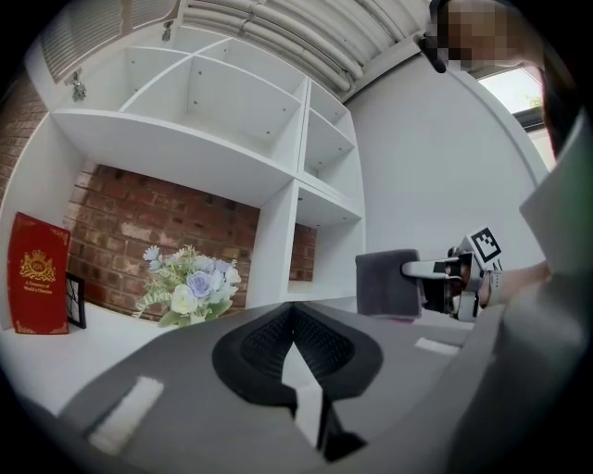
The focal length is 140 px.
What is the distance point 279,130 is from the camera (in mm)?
481

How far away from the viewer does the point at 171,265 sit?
202 millimetres

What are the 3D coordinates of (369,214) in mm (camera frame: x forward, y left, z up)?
(784, -459, 127)

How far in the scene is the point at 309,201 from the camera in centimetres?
37.3

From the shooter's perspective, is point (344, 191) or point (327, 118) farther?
point (327, 118)

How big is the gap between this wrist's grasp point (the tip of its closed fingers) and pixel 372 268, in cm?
20.6

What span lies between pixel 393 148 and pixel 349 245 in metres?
0.778

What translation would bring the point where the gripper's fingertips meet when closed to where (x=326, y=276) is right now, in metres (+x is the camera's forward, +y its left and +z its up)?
(0.405, -0.118, -0.105)

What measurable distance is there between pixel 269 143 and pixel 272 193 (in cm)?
34.2

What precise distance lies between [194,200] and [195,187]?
8.1 centimetres

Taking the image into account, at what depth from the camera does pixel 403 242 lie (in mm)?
588

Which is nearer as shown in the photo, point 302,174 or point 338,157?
point 302,174

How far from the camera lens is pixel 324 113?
62.8 cm

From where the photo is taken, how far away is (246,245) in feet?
1.736

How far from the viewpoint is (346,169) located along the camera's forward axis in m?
0.544

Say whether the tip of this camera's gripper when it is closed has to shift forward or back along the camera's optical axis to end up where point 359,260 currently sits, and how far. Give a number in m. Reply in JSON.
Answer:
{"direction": "forward", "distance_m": 0.159}

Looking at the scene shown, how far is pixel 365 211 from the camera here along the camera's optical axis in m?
0.807

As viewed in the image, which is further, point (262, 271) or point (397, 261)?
point (262, 271)

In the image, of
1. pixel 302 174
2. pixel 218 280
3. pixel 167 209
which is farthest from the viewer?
pixel 167 209

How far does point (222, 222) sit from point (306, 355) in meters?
0.502

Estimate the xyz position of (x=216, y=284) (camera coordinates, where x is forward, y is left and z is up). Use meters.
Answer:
(0.251, 0.155, -0.100)

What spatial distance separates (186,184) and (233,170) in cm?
20.1

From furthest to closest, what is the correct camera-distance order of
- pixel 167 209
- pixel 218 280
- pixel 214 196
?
pixel 214 196 > pixel 167 209 > pixel 218 280

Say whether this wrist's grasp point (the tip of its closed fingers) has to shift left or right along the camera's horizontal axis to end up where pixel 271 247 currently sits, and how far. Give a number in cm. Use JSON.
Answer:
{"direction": "left", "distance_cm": 6.2}

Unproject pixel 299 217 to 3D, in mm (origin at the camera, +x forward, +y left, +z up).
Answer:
(503, -22, 66)

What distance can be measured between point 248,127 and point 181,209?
414mm

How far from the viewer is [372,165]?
814 millimetres
